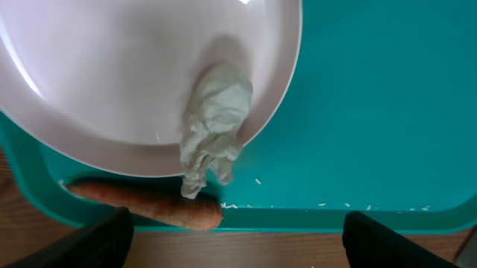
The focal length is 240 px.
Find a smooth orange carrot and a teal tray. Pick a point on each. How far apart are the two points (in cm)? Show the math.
Smooth orange carrot: at (194, 214), depth ≈ 19.2 cm
Teal tray: at (365, 144), depth ≈ 19.9 cm
Offset in the image plane ≈ 15.0 cm
Depth offset = 19.9 − 19.2 = 0.7 cm
Distance = √(offset in the image plane² + depth offset²) = √(15.0² + 0.7²) = 15.0 cm
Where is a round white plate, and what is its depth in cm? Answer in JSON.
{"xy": [105, 59], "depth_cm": 15.2}
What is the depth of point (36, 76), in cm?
15.3
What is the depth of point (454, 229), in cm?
23.4
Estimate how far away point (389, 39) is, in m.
0.161
